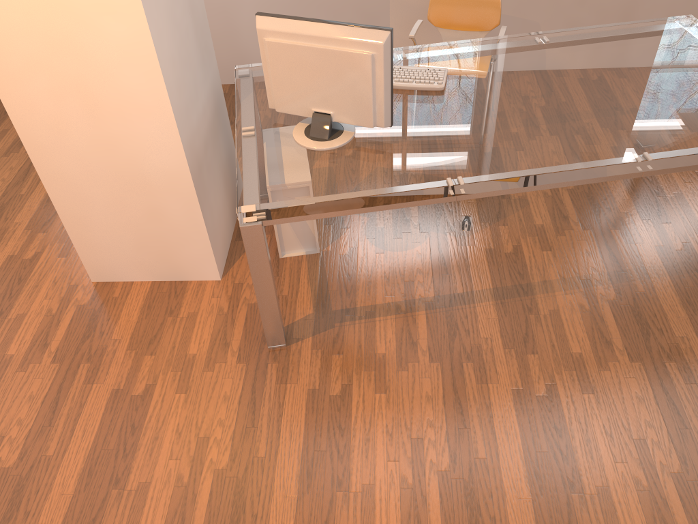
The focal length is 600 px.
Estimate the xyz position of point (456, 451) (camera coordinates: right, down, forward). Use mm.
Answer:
(388, 684, 2187)

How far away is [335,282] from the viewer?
282 centimetres

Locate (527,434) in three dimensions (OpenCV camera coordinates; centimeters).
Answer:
(65, 63, 222)

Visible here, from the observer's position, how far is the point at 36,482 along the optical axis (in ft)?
7.16

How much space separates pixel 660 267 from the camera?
2786 millimetres

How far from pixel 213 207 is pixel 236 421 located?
980 mm

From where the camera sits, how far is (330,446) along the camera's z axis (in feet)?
7.30

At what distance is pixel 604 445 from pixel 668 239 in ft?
4.05

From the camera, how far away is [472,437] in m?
2.22

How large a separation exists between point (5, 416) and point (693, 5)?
4373 mm

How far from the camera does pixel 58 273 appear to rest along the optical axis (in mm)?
2962

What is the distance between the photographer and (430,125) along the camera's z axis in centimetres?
237

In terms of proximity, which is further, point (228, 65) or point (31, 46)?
point (228, 65)

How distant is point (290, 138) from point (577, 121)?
1115 millimetres

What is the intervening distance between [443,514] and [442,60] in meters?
1.91

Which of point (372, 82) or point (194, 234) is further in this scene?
point (194, 234)

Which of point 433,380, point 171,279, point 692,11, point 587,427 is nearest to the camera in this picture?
point 587,427

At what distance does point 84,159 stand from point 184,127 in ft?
1.40

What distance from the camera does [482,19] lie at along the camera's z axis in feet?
11.0

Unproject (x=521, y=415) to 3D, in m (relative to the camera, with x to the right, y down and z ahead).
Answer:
(0.65, 0.58, 2.28)

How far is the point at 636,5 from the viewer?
3.79 metres

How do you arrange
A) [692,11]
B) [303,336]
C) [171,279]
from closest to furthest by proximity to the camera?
[303,336] → [171,279] → [692,11]

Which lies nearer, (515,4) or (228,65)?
(515,4)
